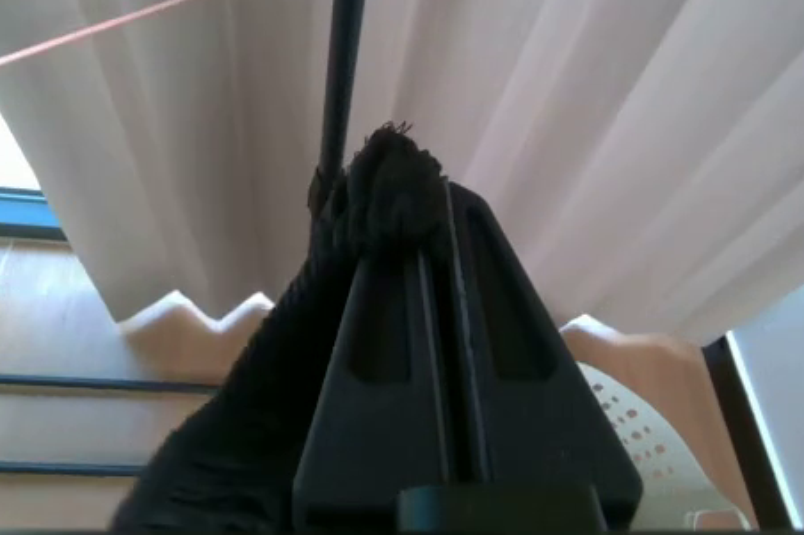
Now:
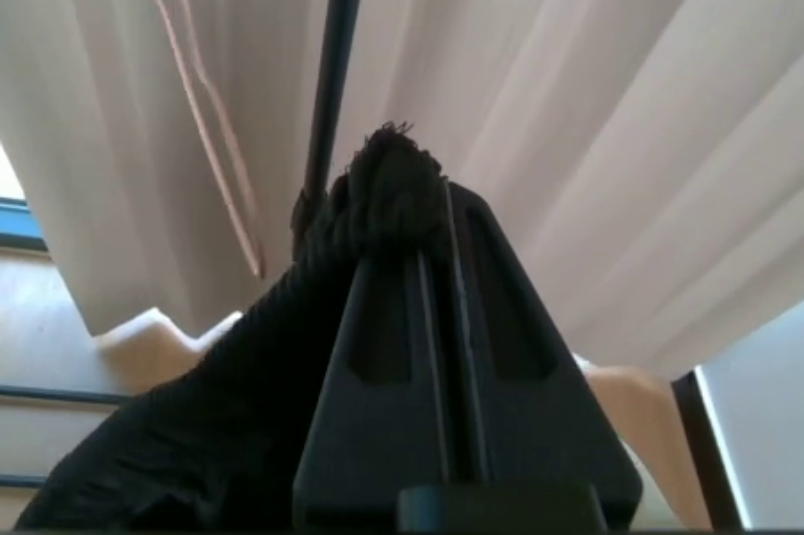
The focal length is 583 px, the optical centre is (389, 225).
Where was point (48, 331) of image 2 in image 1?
[72, 319]
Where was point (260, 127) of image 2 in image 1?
[271, 103]
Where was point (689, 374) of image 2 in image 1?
[720, 339]
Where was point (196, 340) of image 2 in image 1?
[219, 321]
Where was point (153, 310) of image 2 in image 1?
[175, 293]
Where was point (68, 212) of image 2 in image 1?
[82, 200]
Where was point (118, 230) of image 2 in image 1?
[133, 216]
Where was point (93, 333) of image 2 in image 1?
[116, 319]
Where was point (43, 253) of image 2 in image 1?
[63, 242]
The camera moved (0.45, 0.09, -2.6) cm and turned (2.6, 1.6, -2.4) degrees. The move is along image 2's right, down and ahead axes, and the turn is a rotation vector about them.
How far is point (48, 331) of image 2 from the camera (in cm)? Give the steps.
Same point in image 1: (72, 319)
Lens distortion: small
Without the rotation = (72, 319) rotated by (-2.6, -1.6, 2.4) degrees = (44, 334)
Disparity in x = 44 - 48 = -4 px, too small to triangulate
Depth: about 123.3 cm
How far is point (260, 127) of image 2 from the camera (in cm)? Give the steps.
Same point in image 1: (271, 103)
Lens distortion: small
Without the rotation = (271, 103) rotated by (-2.6, -1.6, 2.4) degrees = (260, 125)
Disparity in y = 125 - 127 = -2 px, too small to triangulate
Depth: about 81.3 cm
